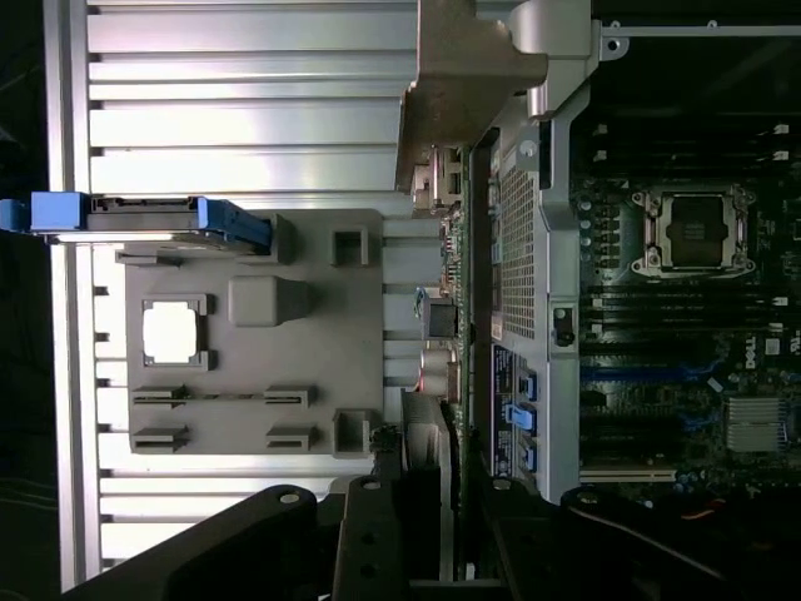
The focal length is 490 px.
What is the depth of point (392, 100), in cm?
41.5
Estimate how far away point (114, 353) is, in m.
0.427
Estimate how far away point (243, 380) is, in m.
0.418
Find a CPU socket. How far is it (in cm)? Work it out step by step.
Pixel: (696, 232)
Edge pixels: (645, 232), (746, 232)
Apparent span = 746 - 645 = 101 px
True span ≈ 8.4 cm
Distance = focal length × true span / apparent span = 490 × 8.4 / 101 = 40.8 cm
